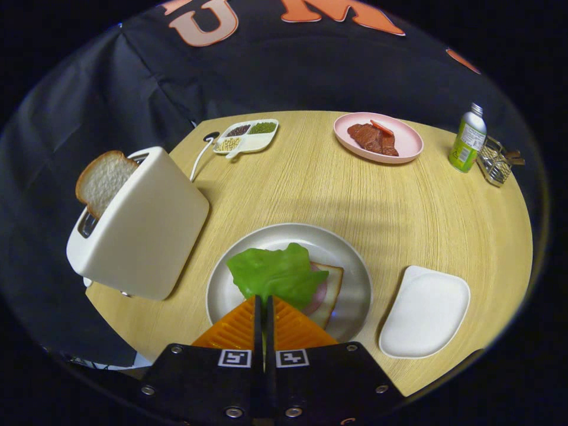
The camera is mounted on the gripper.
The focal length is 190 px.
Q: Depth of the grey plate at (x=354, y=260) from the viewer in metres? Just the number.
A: 0.214
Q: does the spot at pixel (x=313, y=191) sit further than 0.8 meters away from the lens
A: No
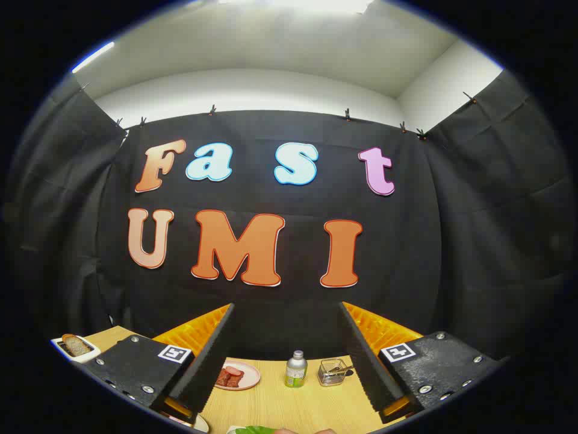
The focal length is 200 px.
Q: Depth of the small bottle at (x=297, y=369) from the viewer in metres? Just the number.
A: 0.367
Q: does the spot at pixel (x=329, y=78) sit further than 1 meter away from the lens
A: Yes
